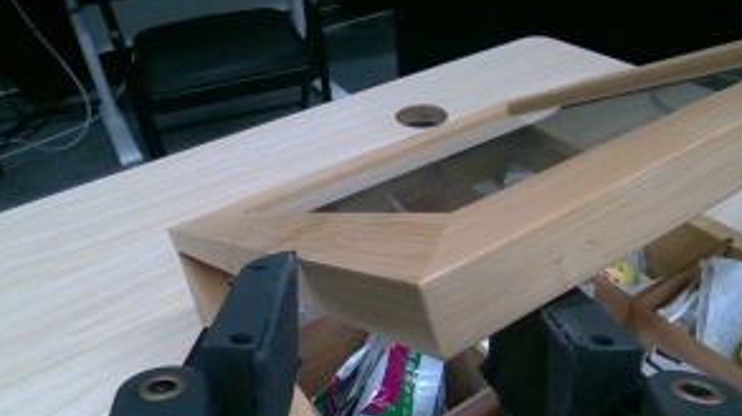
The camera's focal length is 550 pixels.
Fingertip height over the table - 6.4 inches
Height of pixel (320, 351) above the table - 2.1 inches
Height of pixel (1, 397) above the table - 0.0 inches
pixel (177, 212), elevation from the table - 0.0 inches
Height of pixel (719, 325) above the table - 2.4 inches
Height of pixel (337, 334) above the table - 2.3 inches
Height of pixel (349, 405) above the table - 2.7 inches
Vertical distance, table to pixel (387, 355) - 2.8 inches
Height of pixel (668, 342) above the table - 2.7 inches
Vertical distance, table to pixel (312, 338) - 2.5 inches
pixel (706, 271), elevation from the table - 2.8 inches
